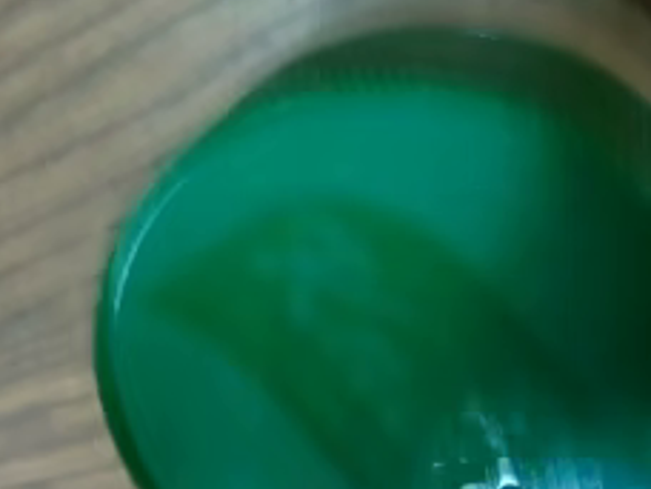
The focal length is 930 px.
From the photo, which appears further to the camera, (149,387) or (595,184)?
(149,387)

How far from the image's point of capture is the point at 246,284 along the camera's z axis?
0.297 feet

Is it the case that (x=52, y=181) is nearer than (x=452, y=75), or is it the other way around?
(x=452, y=75)

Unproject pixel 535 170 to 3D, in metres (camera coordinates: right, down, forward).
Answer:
(0.018, -0.006, 0.078)

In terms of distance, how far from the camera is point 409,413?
0.296ft

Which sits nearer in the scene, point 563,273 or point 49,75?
point 563,273

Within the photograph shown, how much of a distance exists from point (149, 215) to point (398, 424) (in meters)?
0.03

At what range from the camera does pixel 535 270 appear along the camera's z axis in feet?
0.27

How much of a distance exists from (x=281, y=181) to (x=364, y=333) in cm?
1.6

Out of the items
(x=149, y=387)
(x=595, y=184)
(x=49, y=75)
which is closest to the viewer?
(x=595, y=184)

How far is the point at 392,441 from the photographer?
3.63 inches

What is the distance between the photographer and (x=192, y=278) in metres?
0.09

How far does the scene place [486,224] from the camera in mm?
81

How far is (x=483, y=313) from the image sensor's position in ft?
0.28

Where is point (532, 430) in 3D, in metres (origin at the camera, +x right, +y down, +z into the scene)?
(0.019, 0.017, 0.087)

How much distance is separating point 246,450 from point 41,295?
0.12 meters

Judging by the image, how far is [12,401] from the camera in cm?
22.2

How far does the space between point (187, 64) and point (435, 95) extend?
4.10 inches

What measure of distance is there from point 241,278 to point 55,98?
4.34 inches

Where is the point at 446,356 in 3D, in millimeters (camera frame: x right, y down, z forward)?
(11, 10, 87)

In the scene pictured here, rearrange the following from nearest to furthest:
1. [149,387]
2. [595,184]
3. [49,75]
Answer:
1. [595,184]
2. [149,387]
3. [49,75]

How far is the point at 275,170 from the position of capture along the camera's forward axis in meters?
0.09
